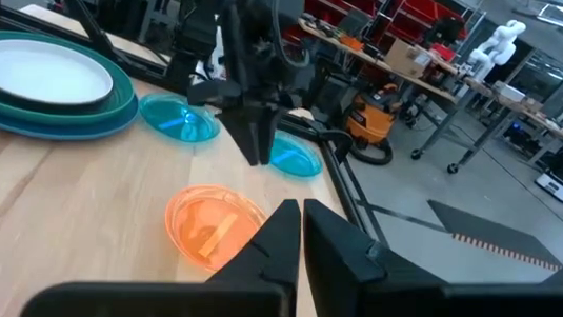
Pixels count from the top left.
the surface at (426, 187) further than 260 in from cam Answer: No
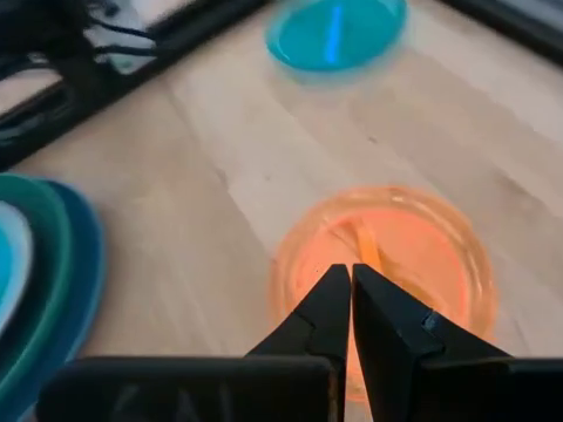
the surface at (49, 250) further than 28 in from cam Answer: No
